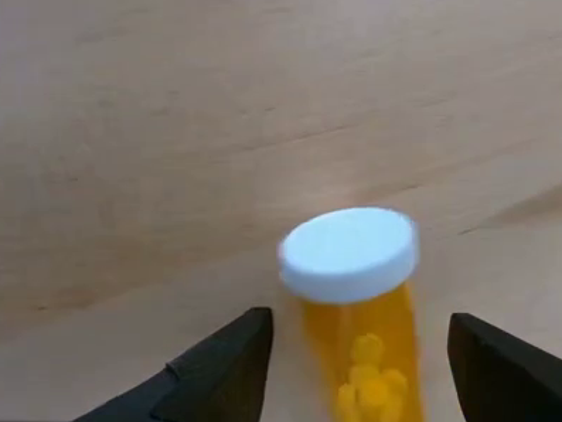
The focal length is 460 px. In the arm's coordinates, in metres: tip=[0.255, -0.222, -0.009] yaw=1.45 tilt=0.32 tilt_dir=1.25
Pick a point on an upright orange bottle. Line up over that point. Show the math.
Upright orange bottle: at (361, 349)
Spot straight below the gripper: (366, 334)
Offset right in the image ≈ -0.003 m
Offset up in the image ≈ -0.001 m
Image right, in the arm's axes = (cos(yaw), sin(yaw)) = (cos(1.45), sin(1.45)) = (0.121, 0.993)
Image up, in the arm's axes = (-sin(yaw), cos(yaw)) = (-0.993, 0.121)
Move = offset right · image right + offset up · image up = -0.003 · (0.121, 0.993) + (-0.001) · (-0.993, 0.121) = (0.001, -0.003) m
Target = tip + move = (0.255, -0.222) + (0.001, -0.003) = (0.256, -0.225) m
Length of the move = √(0.001² + (-0.003)²) = 0.003 m
Lined up before the move (within 0.02 m)? 0.003 < 0.02, so yes
